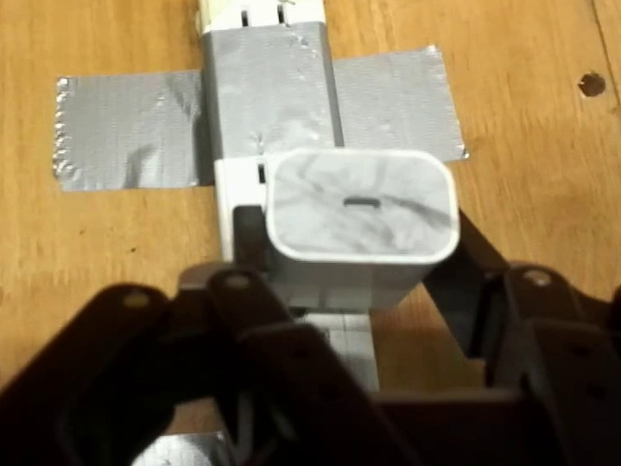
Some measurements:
> what is distance of pixel (339, 251) to the camera
Answer in centimeters.
That's 14.2 cm.
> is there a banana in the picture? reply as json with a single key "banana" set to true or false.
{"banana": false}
> Work out how far the spot @ (305, 11) is from the camera's viewpoint. Answer in centimeters.
Roughly 22.6 cm from the viewpoint.
> What's the z-distance of pixel (210, 178) from the camera, in centimeters?
About 23.7 cm from the camera.
> Quick one: depth of pixel (555, 184), in centimeters?
Maybe 24.6 cm.
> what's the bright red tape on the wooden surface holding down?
the tape is silver, and it's holding down a white strip
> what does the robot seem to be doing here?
it seems to be plugging in or unplugging a white plug-like block at a taped-down white strip.
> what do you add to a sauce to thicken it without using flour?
cornstarch mixed with cold water
